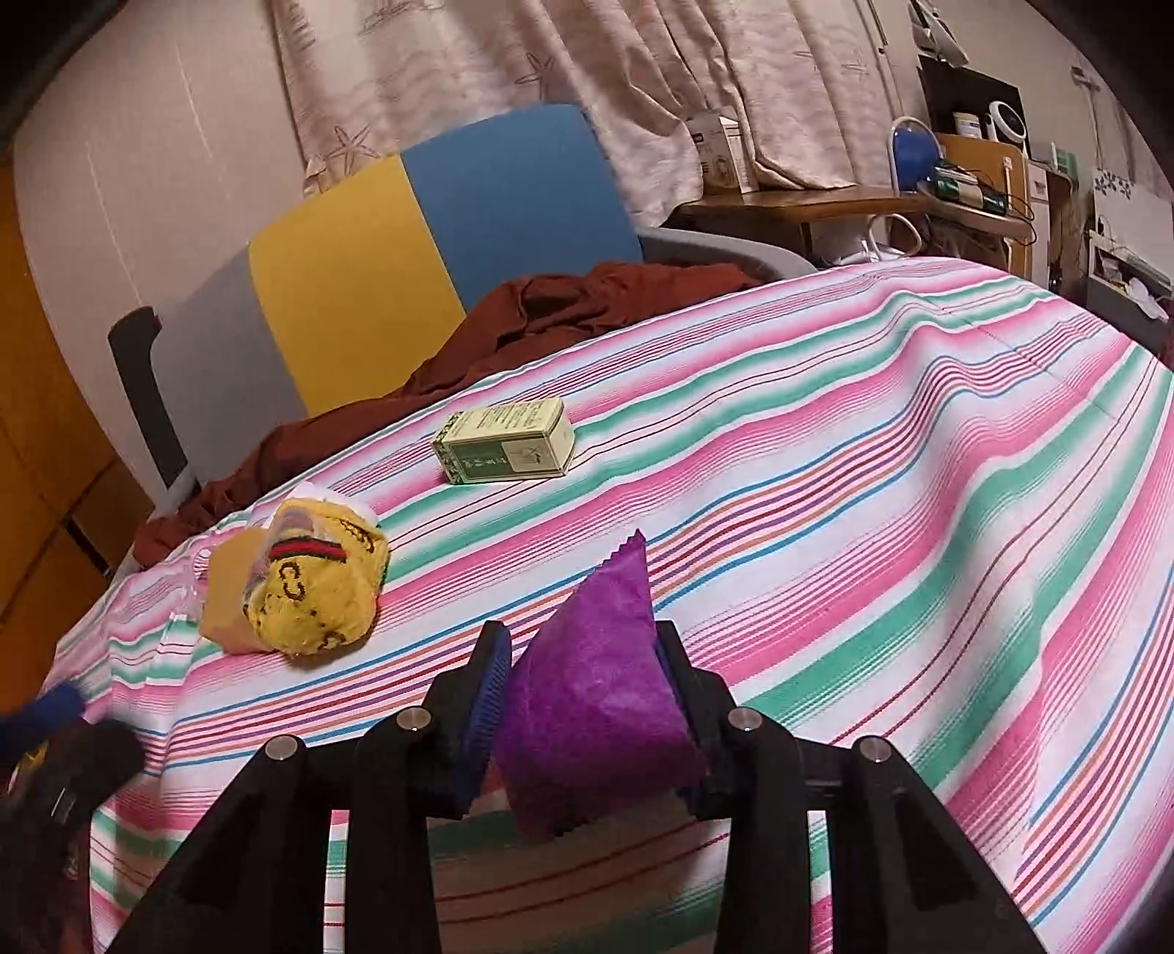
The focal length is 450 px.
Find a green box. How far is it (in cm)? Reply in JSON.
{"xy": [506, 439], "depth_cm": 22.1}
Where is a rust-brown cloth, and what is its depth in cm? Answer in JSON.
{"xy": [556, 308], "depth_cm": 50.4}
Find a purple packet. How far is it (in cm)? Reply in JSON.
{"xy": [598, 691], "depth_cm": 7.9}
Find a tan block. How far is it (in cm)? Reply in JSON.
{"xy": [223, 591], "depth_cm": 18.1}
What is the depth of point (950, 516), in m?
0.122
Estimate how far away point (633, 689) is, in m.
0.079
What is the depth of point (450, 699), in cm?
8.5
